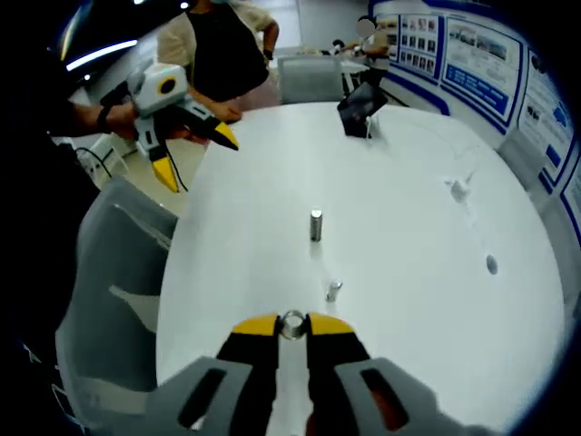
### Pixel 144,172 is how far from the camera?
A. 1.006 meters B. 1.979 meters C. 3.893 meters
B

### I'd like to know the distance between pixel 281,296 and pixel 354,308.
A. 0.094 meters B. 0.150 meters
A

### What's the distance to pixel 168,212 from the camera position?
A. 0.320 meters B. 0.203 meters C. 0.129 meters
A

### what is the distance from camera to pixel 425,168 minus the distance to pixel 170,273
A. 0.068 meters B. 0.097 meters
B

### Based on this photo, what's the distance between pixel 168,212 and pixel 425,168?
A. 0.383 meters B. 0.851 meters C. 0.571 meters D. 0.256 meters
C

